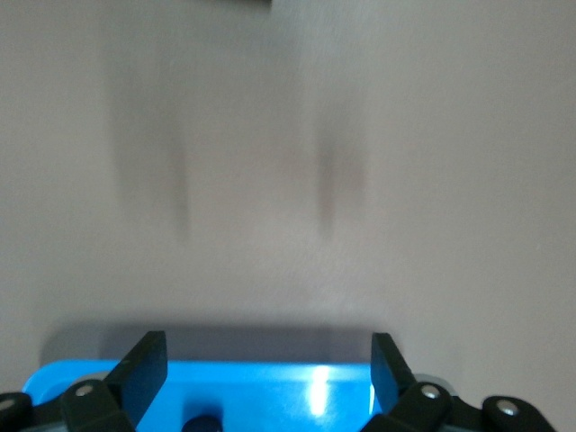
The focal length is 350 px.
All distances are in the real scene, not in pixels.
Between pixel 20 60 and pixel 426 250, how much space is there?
0.944 ft

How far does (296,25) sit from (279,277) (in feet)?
0.534

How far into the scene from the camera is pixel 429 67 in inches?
8.64

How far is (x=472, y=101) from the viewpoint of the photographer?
22.4 cm

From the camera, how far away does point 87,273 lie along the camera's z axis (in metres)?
0.240

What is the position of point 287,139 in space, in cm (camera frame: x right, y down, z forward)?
(-0.2, -5.2, 22.6)

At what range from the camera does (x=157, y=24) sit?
0.693ft

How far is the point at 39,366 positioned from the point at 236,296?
0.508ft

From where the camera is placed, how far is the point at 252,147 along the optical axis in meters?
0.226

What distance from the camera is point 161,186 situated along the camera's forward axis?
0.230 m

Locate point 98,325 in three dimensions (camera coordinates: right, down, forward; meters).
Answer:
(-0.137, 0.075, 0.247)

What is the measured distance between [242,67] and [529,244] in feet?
0.749

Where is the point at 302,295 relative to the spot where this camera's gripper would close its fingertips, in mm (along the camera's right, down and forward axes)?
(19, -9, 81)

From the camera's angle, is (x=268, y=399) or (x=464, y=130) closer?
(x=464, y=130)

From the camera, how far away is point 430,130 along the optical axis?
22.7 centimetres

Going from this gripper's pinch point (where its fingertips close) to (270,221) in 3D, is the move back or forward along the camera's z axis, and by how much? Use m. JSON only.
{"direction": "forward", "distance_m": 0.071}

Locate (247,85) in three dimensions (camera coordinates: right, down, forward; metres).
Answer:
(-0.028, -0.084, 0.219)

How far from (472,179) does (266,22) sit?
167 millimetres

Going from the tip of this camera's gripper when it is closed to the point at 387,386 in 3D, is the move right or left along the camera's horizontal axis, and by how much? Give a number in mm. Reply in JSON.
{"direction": "right", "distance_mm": 45}

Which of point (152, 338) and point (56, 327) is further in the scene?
point (56, 327)

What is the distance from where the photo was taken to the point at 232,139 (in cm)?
22.5

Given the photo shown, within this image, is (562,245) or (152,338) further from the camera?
(562,245)

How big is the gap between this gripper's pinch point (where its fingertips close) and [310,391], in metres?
0.117

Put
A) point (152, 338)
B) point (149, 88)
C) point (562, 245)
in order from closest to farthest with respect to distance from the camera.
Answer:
point (152, 338)
point (149, 88)
point (562, 245)

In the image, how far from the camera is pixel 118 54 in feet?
0.702

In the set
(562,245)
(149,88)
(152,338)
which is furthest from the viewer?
(562,245)

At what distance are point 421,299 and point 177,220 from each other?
179 millimetres
